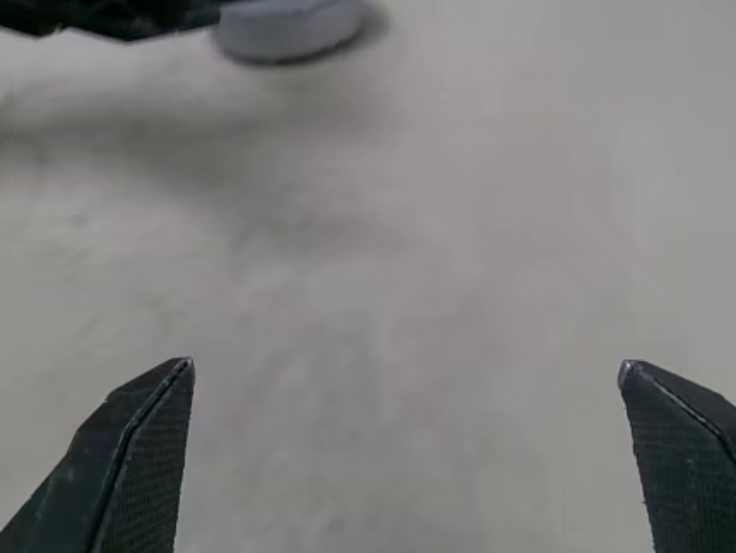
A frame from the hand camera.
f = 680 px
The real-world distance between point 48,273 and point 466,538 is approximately 0.191 metres.
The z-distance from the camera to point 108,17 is 0.207 metres.
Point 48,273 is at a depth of 0.264 metres.
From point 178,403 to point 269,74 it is 0.291 metres.
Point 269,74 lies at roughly 0.356 metres from the camera.
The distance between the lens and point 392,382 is 0.210 metres.
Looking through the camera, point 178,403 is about 0.094 metres away.
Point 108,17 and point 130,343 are 0.108 metres apart.
